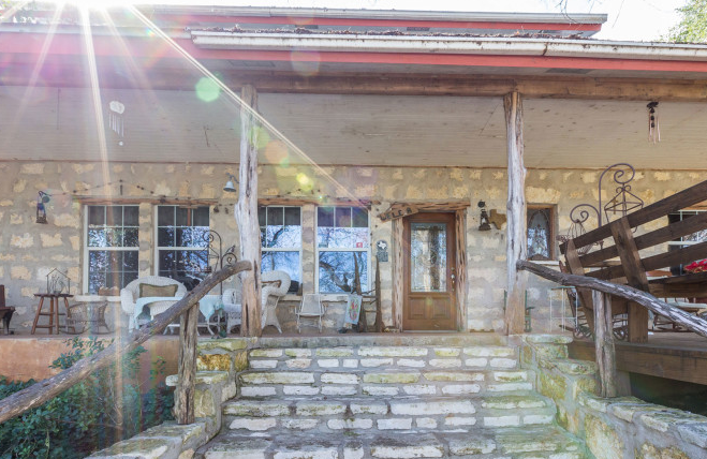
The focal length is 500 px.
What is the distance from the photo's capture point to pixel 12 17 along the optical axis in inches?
340

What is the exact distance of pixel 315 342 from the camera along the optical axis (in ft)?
14.6

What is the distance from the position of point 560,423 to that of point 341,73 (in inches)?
132

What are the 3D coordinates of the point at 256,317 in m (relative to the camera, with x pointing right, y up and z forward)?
(-0.84, -0.77, 4.41)

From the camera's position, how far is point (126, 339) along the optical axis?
2737 mm

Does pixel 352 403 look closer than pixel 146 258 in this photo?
Yes

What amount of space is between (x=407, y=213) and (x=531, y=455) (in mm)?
4597

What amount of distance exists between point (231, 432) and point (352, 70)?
9.98ft

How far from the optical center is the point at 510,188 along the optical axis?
15.0 ft

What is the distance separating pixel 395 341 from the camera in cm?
448

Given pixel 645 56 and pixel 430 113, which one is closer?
pixel 645 56

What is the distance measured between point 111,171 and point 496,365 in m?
6.12

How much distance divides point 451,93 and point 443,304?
12.8ft

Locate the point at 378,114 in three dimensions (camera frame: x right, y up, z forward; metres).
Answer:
(0.27, 1.25, 5.38)

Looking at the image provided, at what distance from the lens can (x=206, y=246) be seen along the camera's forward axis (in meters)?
7.48

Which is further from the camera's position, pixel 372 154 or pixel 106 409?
pixel 372 154

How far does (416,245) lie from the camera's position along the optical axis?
25.4 ft

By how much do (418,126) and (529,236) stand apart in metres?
3.10

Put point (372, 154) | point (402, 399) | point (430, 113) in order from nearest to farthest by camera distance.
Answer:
point (402, 399) < point (430, 113) < point (372, 154)

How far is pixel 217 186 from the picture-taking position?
7.46m

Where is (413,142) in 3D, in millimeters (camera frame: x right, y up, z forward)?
(780, 1129, 6375)

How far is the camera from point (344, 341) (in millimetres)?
4478

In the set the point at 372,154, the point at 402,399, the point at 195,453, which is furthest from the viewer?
the point at 372,154
